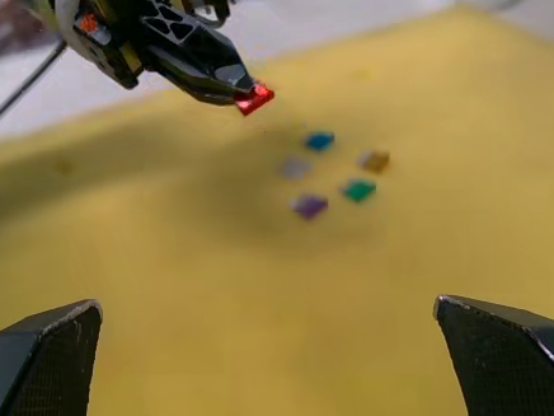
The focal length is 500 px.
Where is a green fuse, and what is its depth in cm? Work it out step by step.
Location: (356, 190)
Edges: (342, 191), (374, 191)
Size in pixels = 374 - 342 = 32 px
Actual size: about 1.9 cm
Distance from the camera = focal length * actual size / size in pixels = 500 * 1.9 / 32 = 29.7 cm
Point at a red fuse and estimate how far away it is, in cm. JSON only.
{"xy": [248, 101], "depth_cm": 26.4}
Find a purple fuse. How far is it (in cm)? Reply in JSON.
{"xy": [308, 204], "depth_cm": 30.7}
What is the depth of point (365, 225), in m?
0.289
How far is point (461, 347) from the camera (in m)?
0.095
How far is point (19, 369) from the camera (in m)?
0.066
